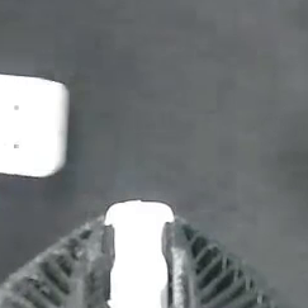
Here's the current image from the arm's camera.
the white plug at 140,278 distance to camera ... 12 centimetres.
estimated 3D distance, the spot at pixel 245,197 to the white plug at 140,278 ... 8 centimetres.
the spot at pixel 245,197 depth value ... 19 centimetres.
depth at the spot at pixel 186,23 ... 18 centimetres.
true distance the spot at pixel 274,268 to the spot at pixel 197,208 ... 3 centimetres.
